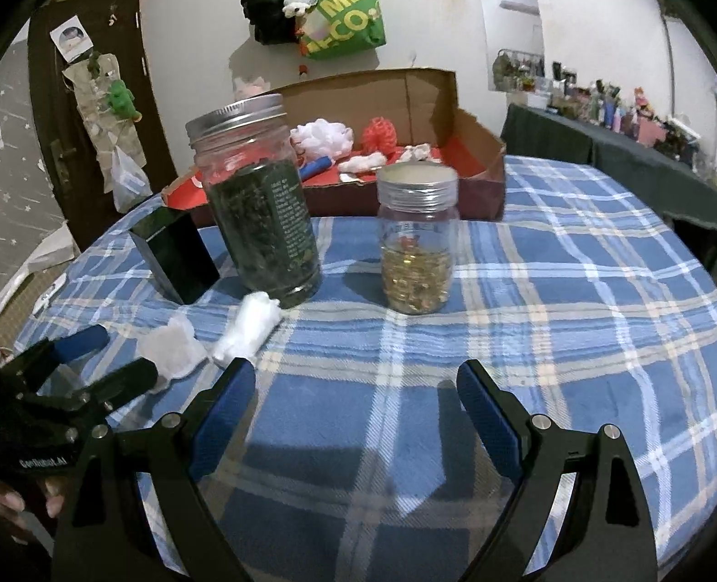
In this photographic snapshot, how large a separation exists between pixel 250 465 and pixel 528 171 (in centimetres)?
44.4

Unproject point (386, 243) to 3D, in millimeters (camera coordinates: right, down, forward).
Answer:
(15, -25, 145)

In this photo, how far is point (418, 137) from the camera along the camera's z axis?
0.408 meters

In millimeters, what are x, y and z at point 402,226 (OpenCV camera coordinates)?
(21, -31, 131)

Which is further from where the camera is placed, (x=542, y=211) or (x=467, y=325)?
(x=542, y=211)

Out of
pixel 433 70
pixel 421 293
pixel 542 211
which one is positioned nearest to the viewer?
pixel 421 293

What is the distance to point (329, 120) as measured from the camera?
409mm

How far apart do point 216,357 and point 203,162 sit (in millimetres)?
105

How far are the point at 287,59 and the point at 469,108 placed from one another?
0.853m

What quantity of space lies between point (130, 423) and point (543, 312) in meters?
0.263

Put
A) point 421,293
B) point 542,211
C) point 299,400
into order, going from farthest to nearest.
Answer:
point 542,211 → point 421,293 → point 299,400

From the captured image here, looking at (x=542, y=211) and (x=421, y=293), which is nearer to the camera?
(x=421, y=293)

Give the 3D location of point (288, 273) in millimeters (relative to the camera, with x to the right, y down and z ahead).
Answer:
(-42, -11, 166)

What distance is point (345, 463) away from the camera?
0.103 m

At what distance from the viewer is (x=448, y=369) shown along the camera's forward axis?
5.18 inches

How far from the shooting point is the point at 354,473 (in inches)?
3.89

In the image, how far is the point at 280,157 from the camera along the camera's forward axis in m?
0.131

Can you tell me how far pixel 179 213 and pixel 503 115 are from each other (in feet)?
4.431

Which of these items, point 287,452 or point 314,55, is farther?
point 314,55

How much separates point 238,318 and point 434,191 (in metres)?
0.124

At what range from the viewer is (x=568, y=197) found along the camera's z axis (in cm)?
25.8

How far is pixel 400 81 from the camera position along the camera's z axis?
0.350 meters

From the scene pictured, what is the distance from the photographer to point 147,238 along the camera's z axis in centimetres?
15.4
